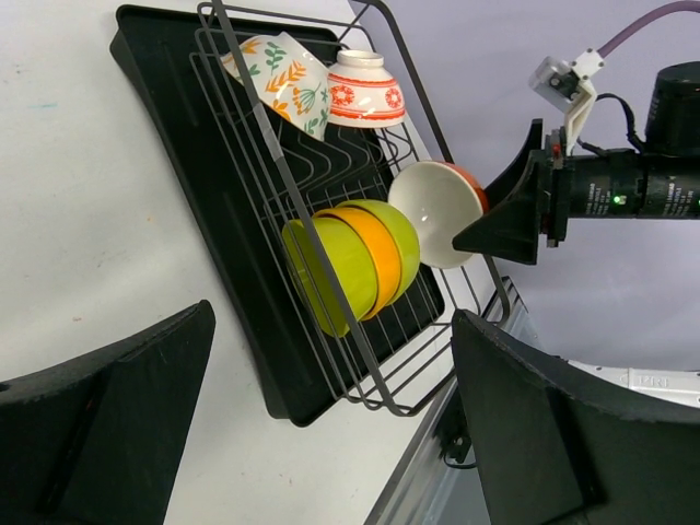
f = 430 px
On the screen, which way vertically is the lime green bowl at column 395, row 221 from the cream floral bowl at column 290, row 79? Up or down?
Down
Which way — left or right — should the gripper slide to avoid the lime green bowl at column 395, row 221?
Left
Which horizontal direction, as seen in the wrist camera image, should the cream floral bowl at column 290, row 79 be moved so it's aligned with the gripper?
Right
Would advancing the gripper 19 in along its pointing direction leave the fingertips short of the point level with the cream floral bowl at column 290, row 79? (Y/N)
N
